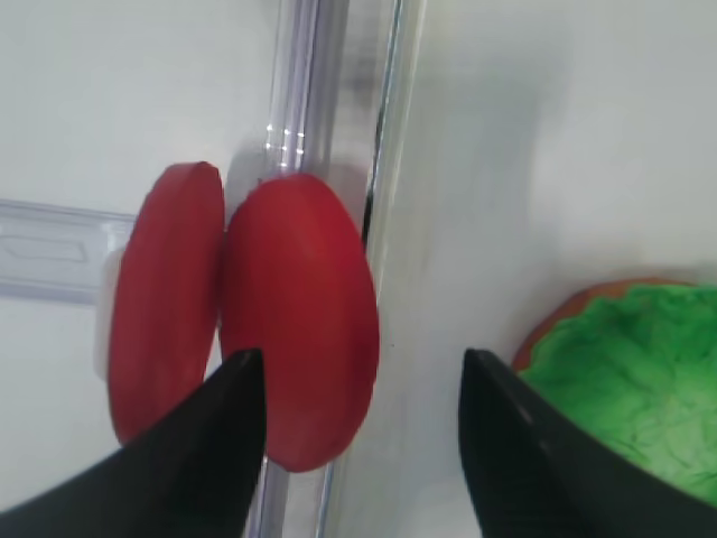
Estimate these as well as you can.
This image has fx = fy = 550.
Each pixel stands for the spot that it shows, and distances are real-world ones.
Tell me how far it is between the spot at (98,405) and the spot at (556,56).
Answer: 20.8 centimeters
How far from the camera would you say the spot at (559,307) is?
Answer: 20.3 centimeters
Tell me the distance between the spot at (559,307) and the spot at (37,326).
Answer: 19.1 centimeters
What's the depth of the spot at (98,405) in this frame?
Answer: 20.8 centimeters
Does the spot at (37,326) sit beyond the 13 centimeters mark from the camera? Reply YES or NO.
Answer: YES
How far is the spot at (440,324) from where the picture was taken?
Answer: 20.6 centimeters
